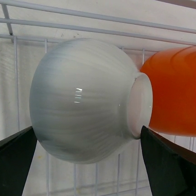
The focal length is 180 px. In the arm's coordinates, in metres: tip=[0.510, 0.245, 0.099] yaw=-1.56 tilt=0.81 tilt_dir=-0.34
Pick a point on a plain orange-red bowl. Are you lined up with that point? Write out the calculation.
Plain orange-red bowl: at (194, 92)
Going straight down, the gripper lands at: (87, 131)
Gap right in the image ≈ 0.096 m
Gap up in the image ≈ 0.031 m
Image right, in the arm's axes = (cos(yaw), sin(yaw)) = (cos(-1.56), sin(-1.56)) = (0.011, -1.000)
Image up, in the arm's axes = (-sin(yaw), cos(yaw)) = (1.000, 0.011)
Move = gap right * image right + gap up * image up = 0.096 * (0.011, -1.000) + 0.031 * (1.000, 0.011) = (0.032, -0.096) m
Goal = tip + move = (0.510, 0.245) + (0.032, -0.096) = (0.542, 0.149) m
Distance to move = sqrt(0.032^2 + (-0.096)^2) = 0.101 m
Lined up (within 0.02 m)? 0.101 >= 0.02, so no
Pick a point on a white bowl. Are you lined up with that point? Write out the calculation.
White bowl: at (81, 100)
Going straight down, the gripper lands at: (87, 131)
Gap right in the image ≈ -0.011 m
Gap up in the image ≈ 0.027 m
Image right, in the arm's axes = (cos(yaw), sin(yaw)) = (cos(-1.56), sin(-1.56)) = (0.011, -1.000)
Image up, in the arm's axes = (-sin(yaw), cos(yaw)) = (1.000, 0.011)
Move = gap right * image right + gap up * image up = -0.011 * (0.011, -1.000) + 0.027 * (1.000, 0.011) = (0.027, 0.011) m
Goal = tip + move = (0.510, 0.245) + (0.027, 0.011) = (0.537, 0.256) m
Distance to move = sqrt(0.027^2 + 0.011^2) = 0.029 m
Lined up (within 0.02 m)? 0.029 >= 0.02, so no
